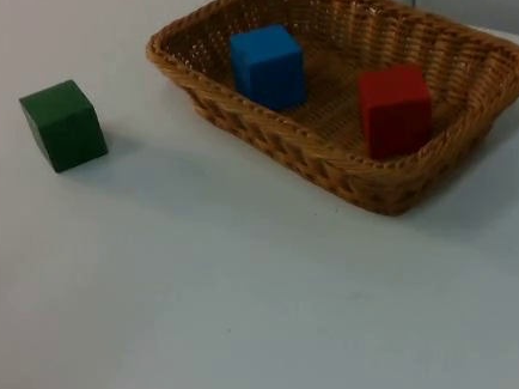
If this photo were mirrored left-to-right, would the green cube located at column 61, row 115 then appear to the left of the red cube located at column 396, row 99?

no

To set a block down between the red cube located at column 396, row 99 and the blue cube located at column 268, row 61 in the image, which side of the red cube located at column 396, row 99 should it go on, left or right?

left

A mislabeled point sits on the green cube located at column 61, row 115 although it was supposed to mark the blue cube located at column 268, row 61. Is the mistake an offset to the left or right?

left

